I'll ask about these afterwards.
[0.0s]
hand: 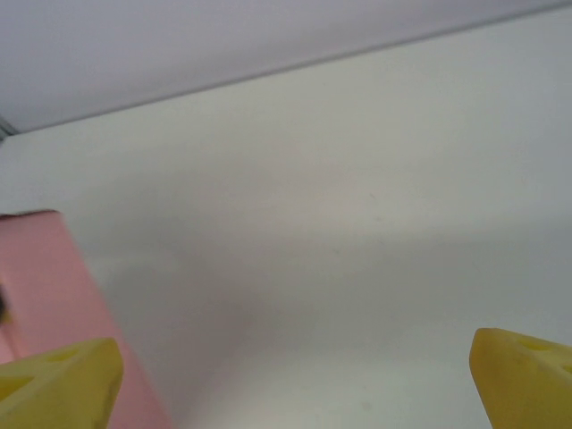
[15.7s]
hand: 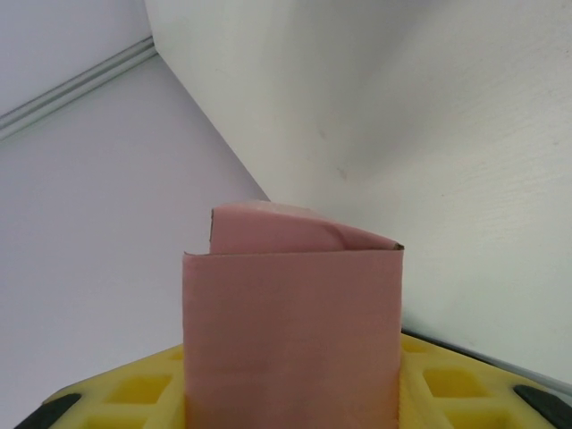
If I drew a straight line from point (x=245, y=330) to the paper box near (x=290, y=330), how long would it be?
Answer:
0.9 cm
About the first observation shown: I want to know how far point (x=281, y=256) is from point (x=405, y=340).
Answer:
14.0 cm
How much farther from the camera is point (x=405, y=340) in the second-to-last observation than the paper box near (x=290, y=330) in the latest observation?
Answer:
21.0 cm
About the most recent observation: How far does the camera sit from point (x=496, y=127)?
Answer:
20.2 cm
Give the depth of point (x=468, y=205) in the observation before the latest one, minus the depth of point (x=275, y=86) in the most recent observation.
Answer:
-6.9 cm
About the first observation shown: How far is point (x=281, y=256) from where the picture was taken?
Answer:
35.6 cm
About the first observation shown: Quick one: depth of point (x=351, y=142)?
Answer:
41.5 cm
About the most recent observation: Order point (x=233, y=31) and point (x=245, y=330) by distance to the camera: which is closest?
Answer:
point (x=245, y=330)
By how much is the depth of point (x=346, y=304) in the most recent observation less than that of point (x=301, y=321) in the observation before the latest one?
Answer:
24.4 cm
